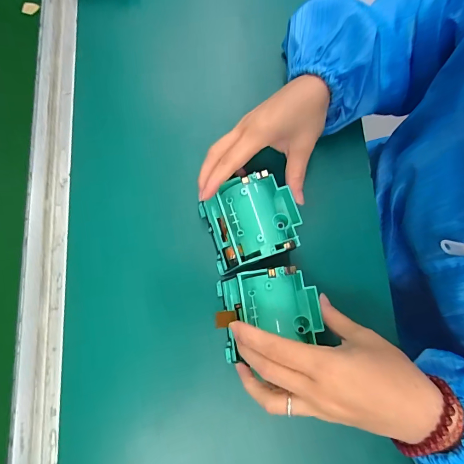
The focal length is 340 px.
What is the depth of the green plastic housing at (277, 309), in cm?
28.9
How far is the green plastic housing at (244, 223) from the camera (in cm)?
30.5
